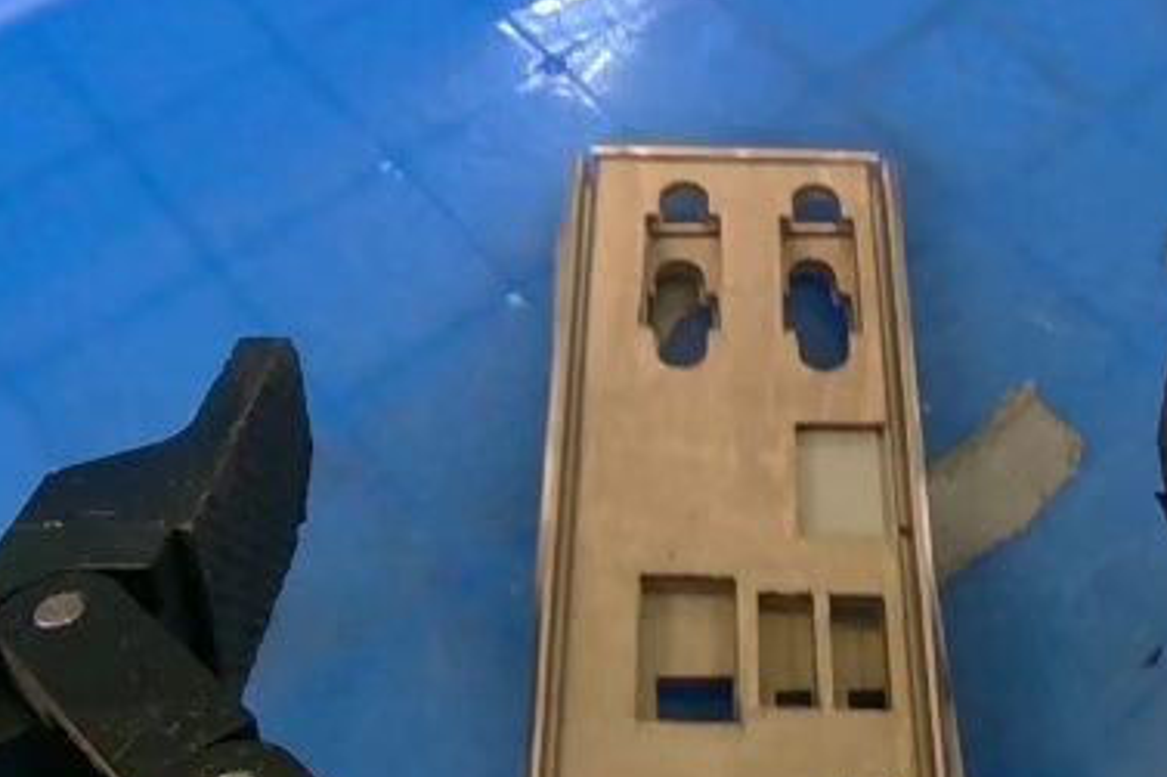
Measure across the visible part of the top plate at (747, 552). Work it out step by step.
Physical size ≈ 4.6 cm
Opposite edges: (540, 543), (930, 543)
Size in pixels = 930 - 540 = 390 px
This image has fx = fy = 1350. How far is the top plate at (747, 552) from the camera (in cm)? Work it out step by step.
Distance = focal length · physical size / size in pixels = 1350 · 4.6 / 390 = 15.9 cm
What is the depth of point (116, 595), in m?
0.11
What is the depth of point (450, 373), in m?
0.18
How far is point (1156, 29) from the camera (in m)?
0.22
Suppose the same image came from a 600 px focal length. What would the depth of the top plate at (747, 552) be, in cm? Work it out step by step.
Distance = focal length · physical size / size in pixels = 600 · 4.6 / 390 = 7.1 cm
